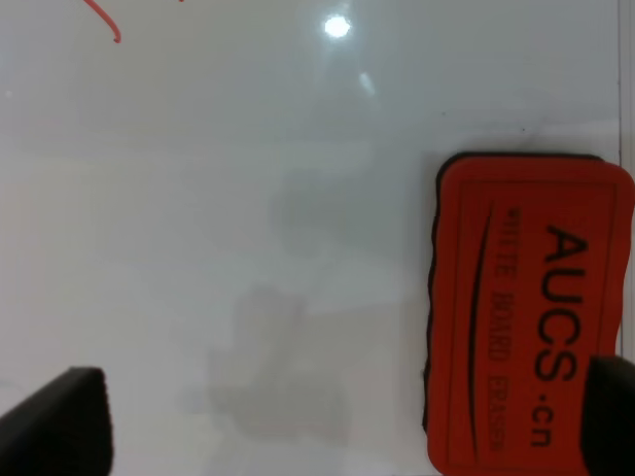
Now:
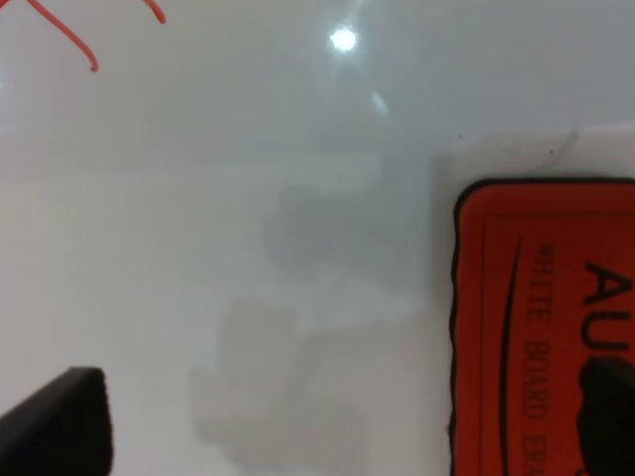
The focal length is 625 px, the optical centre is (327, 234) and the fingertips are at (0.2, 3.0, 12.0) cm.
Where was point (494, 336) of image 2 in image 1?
[466, 290]
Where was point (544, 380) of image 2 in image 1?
[508, 328]
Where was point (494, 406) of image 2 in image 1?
[464, 351]
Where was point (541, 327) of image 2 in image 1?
[507, 281]
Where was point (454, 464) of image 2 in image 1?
[427, 405]
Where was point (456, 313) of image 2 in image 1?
[434, 271]
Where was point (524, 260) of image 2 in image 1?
[494, 221]
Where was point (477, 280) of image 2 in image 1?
[453, 242]
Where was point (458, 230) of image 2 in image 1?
[439, 195]
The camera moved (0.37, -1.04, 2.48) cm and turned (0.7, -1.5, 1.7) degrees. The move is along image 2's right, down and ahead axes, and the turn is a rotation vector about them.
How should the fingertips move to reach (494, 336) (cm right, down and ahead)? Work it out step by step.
In image 1: (466, 290)
Lens distortion: small
Without the rotation = (466, 290) rotated by (-0.7, 1.5, -1.7) degrees = (485, 294)
Parallax in y = 294 - 336 = -42 px
Pixels from centre = 294 - 234 = 60 px
Depth = (focal length * move down - pixels from centre * move ahead) / parallax = (625 * (-1.04) - 60 * 2.48) / (-42) = (-650 - 148.8) / (-42) = -798.8 / (-42) = 19.0 cm
Right of the camera = (x - centre x) * depth / focal length = (494 - 327) * 19.0 / 625 = 5.1 cm
Down from the camera = (y - centre y) * depth / focal length = (336 - 234) * 19.0 / 625 = 3.1 cm
Offset = (right, down, depth) - fingertips = (5.1, 3.1, 19.0) - (0.2, 3.0, 12.0) = (4.9, 0.1, 7.0) cm
If I closed now, would that point be between the fingertips? no
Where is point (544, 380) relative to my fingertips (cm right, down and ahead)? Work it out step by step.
In image 1: (508, 328)
Lens distortion: small
Without the rotation = (508, 328) rotated by (-0.7, 1.5, -1.7) degrees = (529, 331)
Parallax in y = 331 - 380 = -49 px
Pixels from centre = 331 - 234 = 97 px
Depth = (focal length * move down - pixels from centre * move ahead) / parallax = (625 * (-1.04) - 97 * 2.48) / (-49) = (-650 - 240.56) / (-49) = -890.56 / (-49) = 18.2 cm
Right of the camera = (x - centre x) * depth / focal length = (544 - 327) * 18.2 / 625 = 6.3 cm
Down from the camera = (y - centre y) * depth / focal length = (380 - 234) * 18.2 / 625 = 4.3 cm
Offset = (right, down, depth) - fingertips = (6.3, 4.3, 18.2) - (0.2, 3.0, 12.0) = (6.1, 1.3, 6.2) cm
If I closed now, would that point be between the fingertips? no
